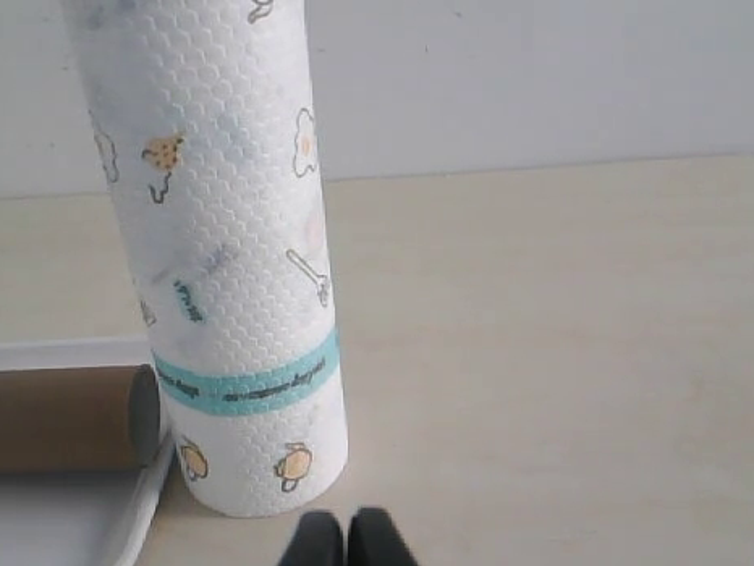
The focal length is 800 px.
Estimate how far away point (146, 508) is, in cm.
36.2
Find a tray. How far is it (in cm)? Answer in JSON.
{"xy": [5, 542], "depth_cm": 36.5}
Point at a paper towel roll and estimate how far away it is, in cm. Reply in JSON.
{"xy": [196, 84], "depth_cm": 25.7}
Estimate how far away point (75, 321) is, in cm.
52.5
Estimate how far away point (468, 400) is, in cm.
41.8
